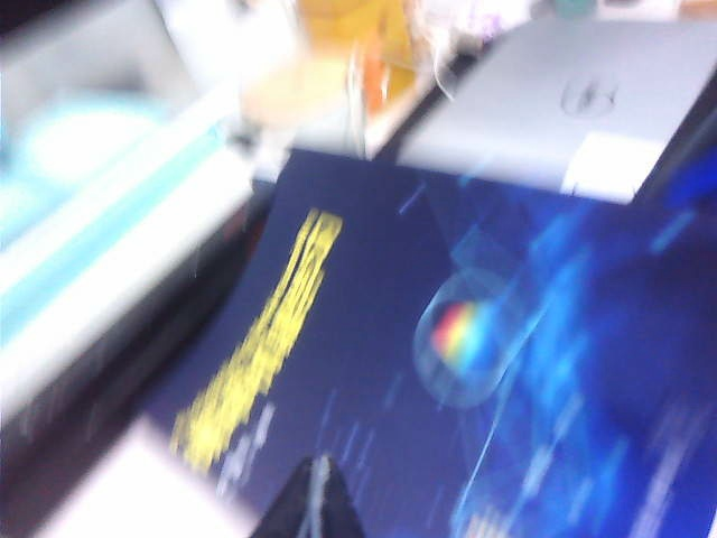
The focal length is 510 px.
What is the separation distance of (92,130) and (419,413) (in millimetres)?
322

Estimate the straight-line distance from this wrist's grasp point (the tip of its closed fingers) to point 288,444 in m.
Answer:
0.164

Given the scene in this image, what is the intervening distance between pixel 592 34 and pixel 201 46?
0.361 metres

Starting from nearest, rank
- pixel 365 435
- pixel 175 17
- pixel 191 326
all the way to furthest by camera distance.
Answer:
1. pixel 365 435
2. pixel 191 326
3. pixel 175 17

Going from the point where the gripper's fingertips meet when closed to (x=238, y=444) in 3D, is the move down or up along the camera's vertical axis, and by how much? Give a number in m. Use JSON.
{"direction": "down", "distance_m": 0.050}

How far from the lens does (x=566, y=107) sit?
1.292 ft

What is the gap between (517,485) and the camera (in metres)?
0.202

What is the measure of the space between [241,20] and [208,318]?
0.852ft

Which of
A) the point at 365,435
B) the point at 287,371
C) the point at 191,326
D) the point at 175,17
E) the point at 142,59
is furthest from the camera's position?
the point at 142,59

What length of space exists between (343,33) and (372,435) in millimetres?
352

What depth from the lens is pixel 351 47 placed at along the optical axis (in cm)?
45.5

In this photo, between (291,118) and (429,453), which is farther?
(291,118)

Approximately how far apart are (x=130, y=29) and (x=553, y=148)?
0.455m

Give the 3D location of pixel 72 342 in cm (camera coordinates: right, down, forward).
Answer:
(-17.0, 4.2, 29.5)

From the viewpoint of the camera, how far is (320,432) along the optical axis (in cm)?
24.9

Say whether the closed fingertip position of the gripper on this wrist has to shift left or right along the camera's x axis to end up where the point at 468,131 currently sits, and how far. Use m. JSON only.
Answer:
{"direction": "right", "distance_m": 0.088}

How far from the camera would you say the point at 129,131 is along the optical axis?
1.208 feet

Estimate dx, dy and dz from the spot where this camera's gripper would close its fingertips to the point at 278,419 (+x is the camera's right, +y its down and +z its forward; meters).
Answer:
(-0.036, 0.038, 0.165)

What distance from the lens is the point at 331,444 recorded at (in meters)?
0.243

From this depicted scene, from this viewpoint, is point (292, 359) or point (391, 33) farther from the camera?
point (391, 33)

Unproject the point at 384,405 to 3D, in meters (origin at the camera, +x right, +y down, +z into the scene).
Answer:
(0.008, 0.065, 0.244)

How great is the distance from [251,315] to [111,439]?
0.105m

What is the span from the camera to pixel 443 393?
0.233m

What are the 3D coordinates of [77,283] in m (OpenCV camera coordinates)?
(-0.169, 0.007, 0.297)

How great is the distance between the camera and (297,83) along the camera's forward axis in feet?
1.337

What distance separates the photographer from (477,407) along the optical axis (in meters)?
0.223

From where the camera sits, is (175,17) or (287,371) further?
(175,17)
